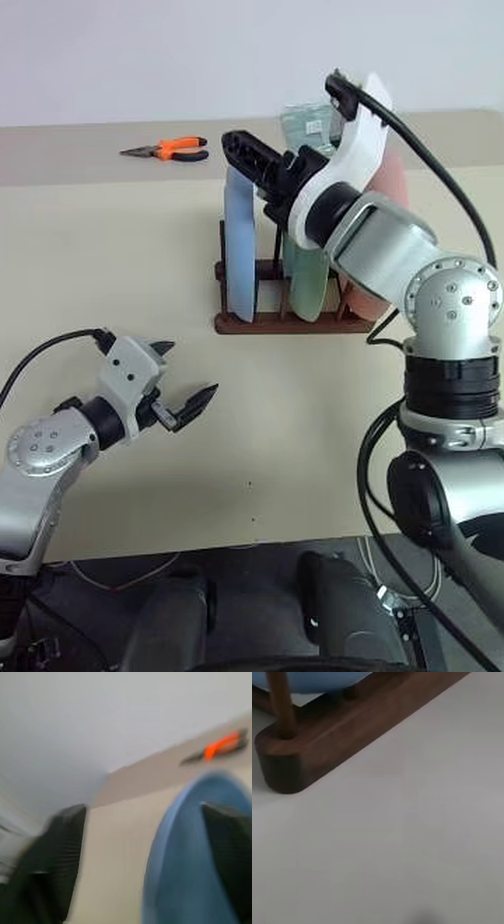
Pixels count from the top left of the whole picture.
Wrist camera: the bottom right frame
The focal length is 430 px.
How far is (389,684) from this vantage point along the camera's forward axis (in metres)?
0.198

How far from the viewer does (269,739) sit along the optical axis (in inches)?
6.61

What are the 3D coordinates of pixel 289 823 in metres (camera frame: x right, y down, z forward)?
(-0.034, 0.010, 0.160)

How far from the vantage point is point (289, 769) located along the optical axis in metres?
0.165

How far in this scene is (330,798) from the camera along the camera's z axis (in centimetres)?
17.0

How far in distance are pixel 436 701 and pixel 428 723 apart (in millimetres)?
21

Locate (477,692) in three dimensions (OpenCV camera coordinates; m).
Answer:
(0.050, -0.053, 0.225)

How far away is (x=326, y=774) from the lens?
181 mm

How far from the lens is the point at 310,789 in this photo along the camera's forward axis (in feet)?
0.571

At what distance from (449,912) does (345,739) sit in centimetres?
8.9

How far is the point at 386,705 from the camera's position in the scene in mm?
195

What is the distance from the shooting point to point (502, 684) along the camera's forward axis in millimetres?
230
